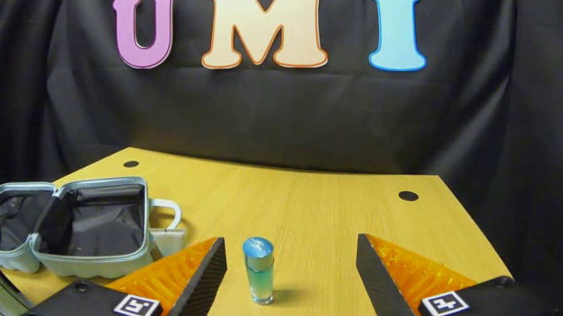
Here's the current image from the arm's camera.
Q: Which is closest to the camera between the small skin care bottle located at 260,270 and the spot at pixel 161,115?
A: The small skin care bottle located at 260,270
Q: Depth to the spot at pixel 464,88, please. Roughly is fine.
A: 66 cm
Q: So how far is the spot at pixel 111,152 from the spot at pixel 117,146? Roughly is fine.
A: 5 cm
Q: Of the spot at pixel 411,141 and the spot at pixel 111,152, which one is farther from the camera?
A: The spot at pixel 111,152
